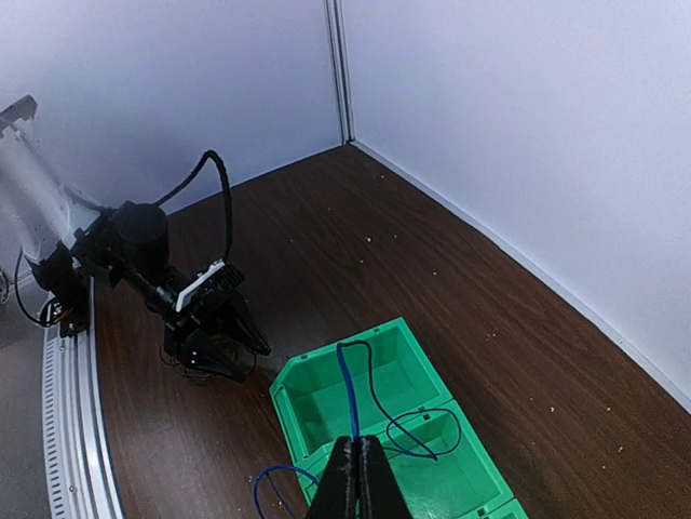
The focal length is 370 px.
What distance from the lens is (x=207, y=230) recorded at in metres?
0.721

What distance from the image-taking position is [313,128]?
0.929 meters

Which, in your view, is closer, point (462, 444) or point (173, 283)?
point (462, 444)

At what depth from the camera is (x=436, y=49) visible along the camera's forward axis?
0.565 meters

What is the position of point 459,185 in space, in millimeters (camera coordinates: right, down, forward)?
(212, -140, 686)

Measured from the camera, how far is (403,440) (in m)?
0.333

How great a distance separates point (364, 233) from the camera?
26.33 inches

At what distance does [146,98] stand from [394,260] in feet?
2.042

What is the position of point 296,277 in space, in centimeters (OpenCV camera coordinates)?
(-9.0, 3.3, 60.4)

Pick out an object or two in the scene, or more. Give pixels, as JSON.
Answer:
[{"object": "blue cable", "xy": [351, 401]}]

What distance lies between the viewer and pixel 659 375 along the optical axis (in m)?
0.388

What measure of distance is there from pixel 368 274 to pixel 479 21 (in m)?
0.445

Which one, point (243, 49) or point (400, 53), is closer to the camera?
point (400, 53)

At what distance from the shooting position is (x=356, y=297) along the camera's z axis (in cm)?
56.1

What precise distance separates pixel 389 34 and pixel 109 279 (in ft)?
2.179

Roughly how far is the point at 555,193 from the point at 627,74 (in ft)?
0.716

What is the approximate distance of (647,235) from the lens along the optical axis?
37.0 centimetres

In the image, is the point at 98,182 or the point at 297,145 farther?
the point at 297,145
